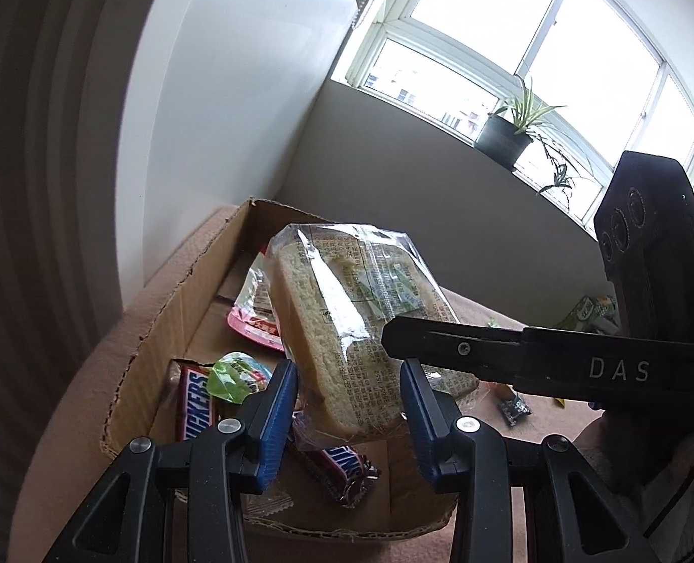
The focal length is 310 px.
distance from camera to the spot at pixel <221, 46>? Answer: Approx. 177mm
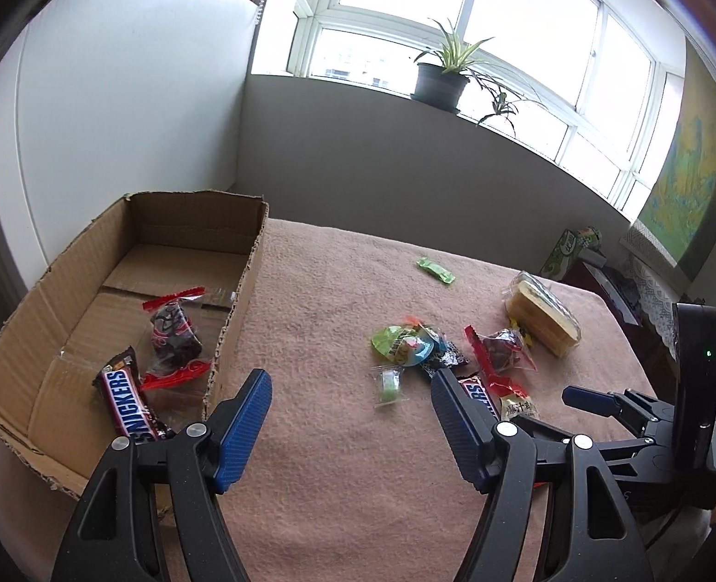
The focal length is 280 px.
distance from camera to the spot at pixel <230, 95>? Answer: Approx. 499mm
